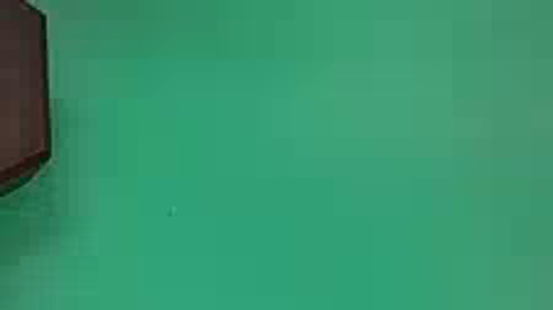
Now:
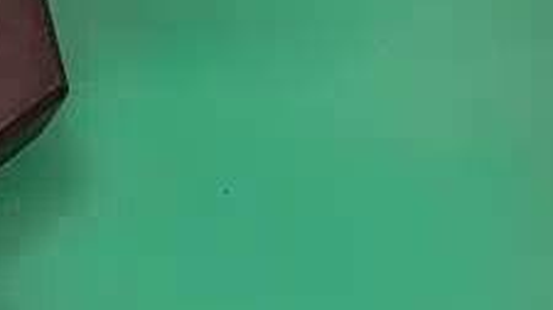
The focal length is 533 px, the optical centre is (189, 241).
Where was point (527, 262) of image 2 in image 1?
[459, 278]
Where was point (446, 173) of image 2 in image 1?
[382, 196]
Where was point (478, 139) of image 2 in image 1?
[413, 165]
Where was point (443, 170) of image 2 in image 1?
[379, 194]
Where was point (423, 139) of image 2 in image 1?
[361, 164]
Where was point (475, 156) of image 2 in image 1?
[410, 180]
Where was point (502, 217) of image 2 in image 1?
[436, 237]
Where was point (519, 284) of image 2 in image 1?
[452, 299]
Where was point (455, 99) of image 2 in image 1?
[392, 129]
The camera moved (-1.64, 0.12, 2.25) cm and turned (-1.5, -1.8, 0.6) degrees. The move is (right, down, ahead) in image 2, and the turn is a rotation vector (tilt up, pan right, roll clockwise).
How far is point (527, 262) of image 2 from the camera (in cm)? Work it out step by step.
Same point in image 1: (459, 278)
Lens distortion: small
With the camera's turn undone = (459, 278) rotated by (1.5, 1.8, -0.6) degrees = (480, 262)
Shift in x = 480 - 527 = -47 px
Pixels from centre = 480 - 189 = 291 px
Depth = (focal length * move right - pixels from centre * move ahead) / shift = (533 * (-1.64) - 291 * 2.25) / (-47) = (-874.12 - 654.75) / (-47) = -1528.87 / (-47) = 32.5 cm
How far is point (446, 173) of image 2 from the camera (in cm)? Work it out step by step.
Same point in image 1: (382, 196)
Lens distortion: small
With the camera's turn undone = (382, 196) rotated by (1.5, 1.8, -0.6) degrees = (401, 179)
Shift in x = 401 - 446 = -45 px
Pixels from centre = 401 - 189 = 212 px
Depth = (focal length * move right - pixels from centre * move ahead) / shift = (533 * (-1.64) - 212 * 2.25) / (-45) = (-874.12 - 477) / (-45) = -1351.12 / (-45) = 30.0 cm
